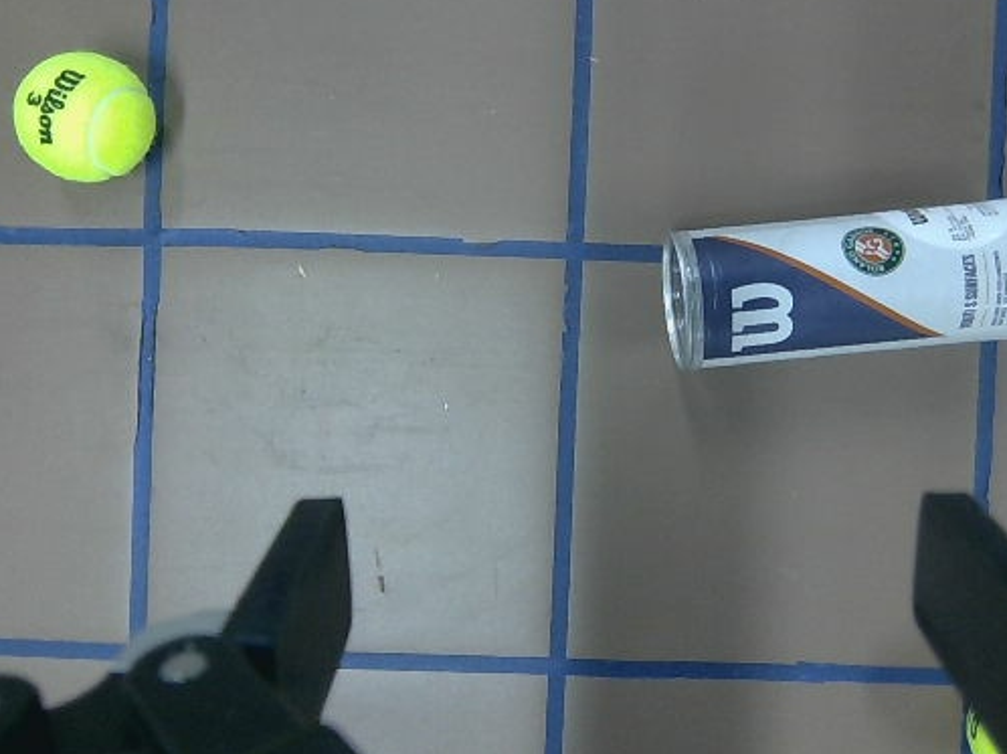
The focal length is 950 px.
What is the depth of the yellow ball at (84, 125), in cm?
49.3
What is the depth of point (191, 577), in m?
0.536
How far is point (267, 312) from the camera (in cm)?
53.5
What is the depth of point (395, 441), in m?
0.537
